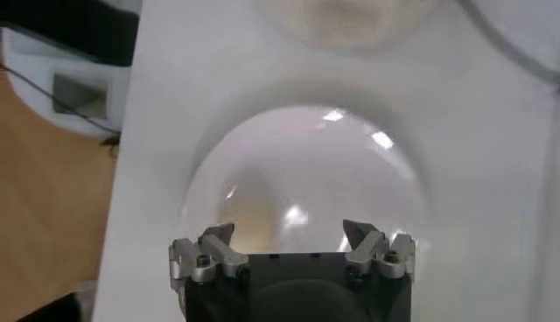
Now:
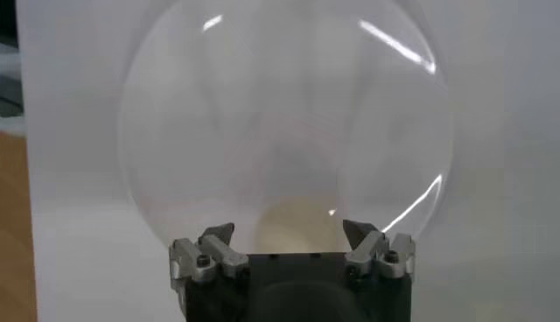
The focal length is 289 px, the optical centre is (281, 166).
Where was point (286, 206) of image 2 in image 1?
hidden
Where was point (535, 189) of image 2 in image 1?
[486, 306]
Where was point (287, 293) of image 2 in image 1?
on the gripper
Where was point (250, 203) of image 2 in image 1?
hidden
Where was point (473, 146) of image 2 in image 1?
[445, 264]
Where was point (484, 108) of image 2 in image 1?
[459, 237]
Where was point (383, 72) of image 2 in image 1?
[388, 196]
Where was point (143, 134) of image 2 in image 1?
[201, 207]
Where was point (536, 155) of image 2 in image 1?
[492, 280]
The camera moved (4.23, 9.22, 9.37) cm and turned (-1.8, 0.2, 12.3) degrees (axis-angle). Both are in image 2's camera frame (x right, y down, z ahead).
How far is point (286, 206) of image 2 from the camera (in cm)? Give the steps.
Match in image 1: hidden, so can't triangulate
Depth: about 29.5 cm
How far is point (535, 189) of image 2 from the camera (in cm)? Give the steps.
Match in image 1: (486, 306)
Lens distortion: small
Corrected for the turn = (486, 306) rotated by (1.8, -0.2, -12.3) degrees = (506, 249)
Disparity in y = 249 - 189 = 60 px
Pixels from centre = 249 - 166 = 83 px
Depth = (focal length * move down - pixels from centre * move ahead) / disparity = (289 * 9.22 - 83 * 9.37) / 60 = (2664.58 - 777.71) / 60 = 1886.87 / 60 = 31.4 cm
